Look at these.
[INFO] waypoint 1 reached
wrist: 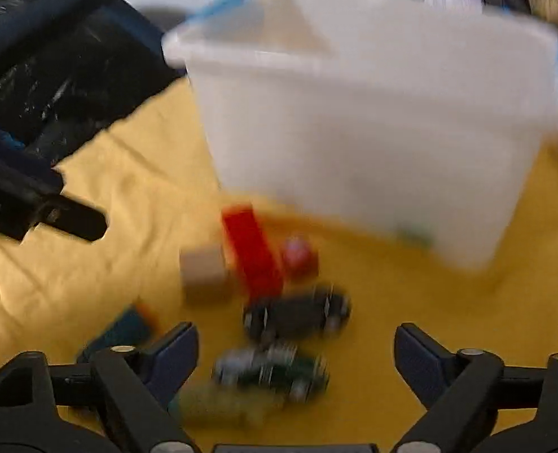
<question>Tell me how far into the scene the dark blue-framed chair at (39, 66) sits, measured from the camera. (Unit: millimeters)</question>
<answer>approx. 842 mm</answer>
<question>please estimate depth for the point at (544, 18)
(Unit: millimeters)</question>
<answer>approx. 416 mm</answer>
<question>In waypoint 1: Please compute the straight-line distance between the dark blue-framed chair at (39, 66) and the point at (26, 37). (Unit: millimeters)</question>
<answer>approx. 445 mm</answer>
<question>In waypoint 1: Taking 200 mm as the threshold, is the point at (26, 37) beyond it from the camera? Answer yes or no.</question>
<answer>yes</answer>
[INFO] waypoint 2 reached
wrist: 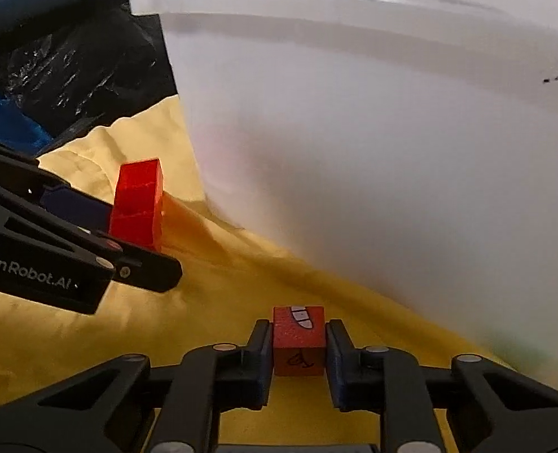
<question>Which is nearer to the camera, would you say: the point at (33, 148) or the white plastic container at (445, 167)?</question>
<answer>the white plastic container at (445, 167)</answer>
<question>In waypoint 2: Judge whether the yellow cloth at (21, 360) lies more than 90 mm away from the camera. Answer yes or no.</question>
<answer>yes</answer>
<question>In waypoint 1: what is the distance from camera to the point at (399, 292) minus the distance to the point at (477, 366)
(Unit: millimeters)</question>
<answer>approx. 186 mm</answer>
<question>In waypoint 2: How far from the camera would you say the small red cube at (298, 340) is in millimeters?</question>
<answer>approx. 134 mm</answer>
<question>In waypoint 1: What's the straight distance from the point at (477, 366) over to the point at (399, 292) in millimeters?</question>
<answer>approx. 190 mm</answer>
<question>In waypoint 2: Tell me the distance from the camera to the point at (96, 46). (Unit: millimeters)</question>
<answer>approx. 832 mm</answer>
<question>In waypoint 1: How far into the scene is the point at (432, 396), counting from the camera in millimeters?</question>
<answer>approx. 97 mm</answer>
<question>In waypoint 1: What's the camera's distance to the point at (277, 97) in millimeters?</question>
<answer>approx. 261 mm</answer>
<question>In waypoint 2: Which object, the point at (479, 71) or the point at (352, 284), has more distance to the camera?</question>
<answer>the point at (352, 284)</answer>
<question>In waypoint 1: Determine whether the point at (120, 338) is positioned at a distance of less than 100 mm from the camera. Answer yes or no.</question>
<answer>no</answer>
